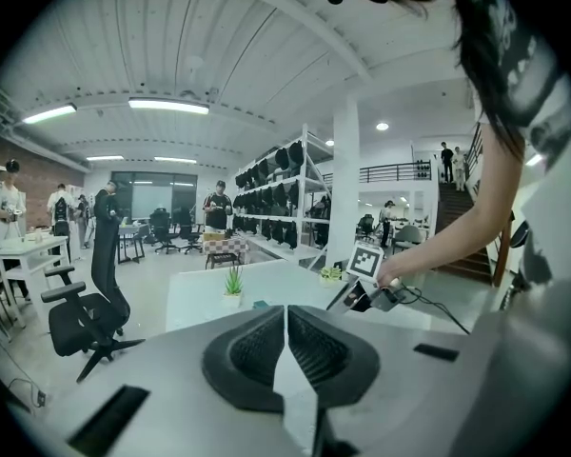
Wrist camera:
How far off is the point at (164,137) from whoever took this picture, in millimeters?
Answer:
~2594 mm
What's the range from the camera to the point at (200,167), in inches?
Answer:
~167.9 in
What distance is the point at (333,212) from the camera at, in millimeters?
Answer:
~1589 mm
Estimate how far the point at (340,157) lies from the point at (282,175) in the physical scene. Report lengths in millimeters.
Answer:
~749 mm
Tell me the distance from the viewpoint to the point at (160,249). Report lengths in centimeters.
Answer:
~306.2 cm
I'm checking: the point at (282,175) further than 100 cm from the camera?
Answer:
yes
